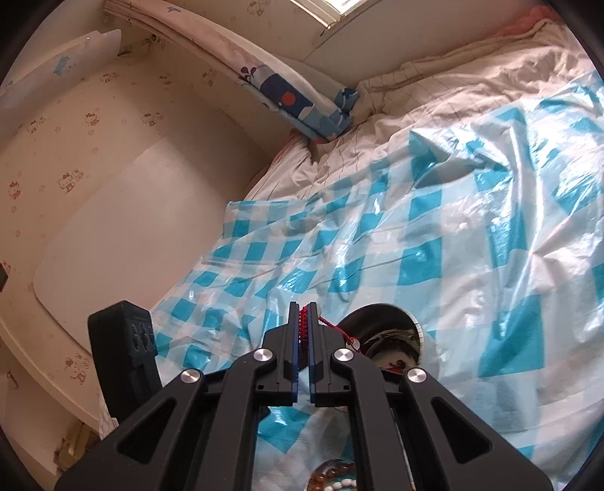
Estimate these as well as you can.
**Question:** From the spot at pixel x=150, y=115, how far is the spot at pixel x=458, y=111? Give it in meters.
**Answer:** Roughly 1.291 m.

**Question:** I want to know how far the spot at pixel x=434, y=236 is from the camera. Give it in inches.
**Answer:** The depth is 9.6 in.

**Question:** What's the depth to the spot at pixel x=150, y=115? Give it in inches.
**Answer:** Maybe 33.2 in.

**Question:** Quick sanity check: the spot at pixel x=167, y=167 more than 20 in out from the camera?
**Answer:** Yes.

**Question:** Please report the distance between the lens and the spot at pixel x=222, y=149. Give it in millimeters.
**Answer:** 1076 mm.

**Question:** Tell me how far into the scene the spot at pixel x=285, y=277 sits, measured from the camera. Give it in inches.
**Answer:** The camera is 16.3 in from the spot at pixel x=285, y=277.

